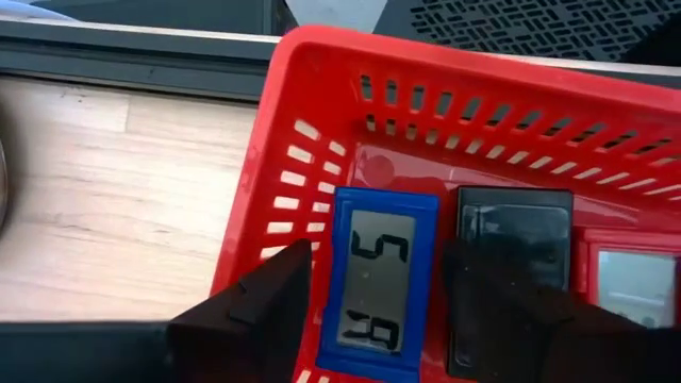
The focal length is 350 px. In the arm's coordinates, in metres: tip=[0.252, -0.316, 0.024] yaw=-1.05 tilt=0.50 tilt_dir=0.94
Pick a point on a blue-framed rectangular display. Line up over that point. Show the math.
Blue-framed rectangular display: pixel (378, 284)
Where the gripper would land: (375, 251)
Error right in the picture ≈ 0.002 m
Error up in the picture ≈ -0.009 m
Picture right, in the arm's axes = (cos(yaw), sin(yaw)) = (cos(-1.05), sin(-1.05)) = (0.498, -0.867)
Picture up, in the arm's axes = (-sin(yaw), cos(yaw)) = (0.867, 0.498)
Move = error right × picture right + error up × picture up = 0.002 × (0.498, -0.867) + (-0.009) × (0.867, 0.498) = (-0.007, -0.006) m
Goal = tip + move = (0.252, -0.316) + (-0.007, -0.006) = (0.245, -0.322) m
Length of the move = √((-0.007)² + (-0.006)²) = 0.009 m
Already lined up (within 0.02 m)? 0.009 < 0.02, so yes
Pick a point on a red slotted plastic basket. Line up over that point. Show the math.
Red slotted plastic basket: pixel (320, 160)
Where the gripper would land: (375, 251)
Error right in the picture ≈ -0.018 m
Error up in the picture ≈ 0.030 m
Picture right, in the arm's axes = (cos(yaw), sin(yaw)) = (cos(-1.05), sin(-1.05)) = (0.498, -0.867)
Picture up, in the arm's axes = (-sin(yaw), cos(yaw)) = (0.867, 0.498)
Move = error right × picture right + error up × picture up = -0.018 × (0.498, -0.867) + 0.030 × (0.867, 0.498) = (0.017, 0.031) m
Goal = tip + move = (0.252, -0.316) + (0.017, 0.031) = (0.269, -0.285) m
Length of the move = √(0.017² + 0.031²) = 0.035 m
Already lined up (within 0.02 m)? 0.035 ≥ 0.02, so no
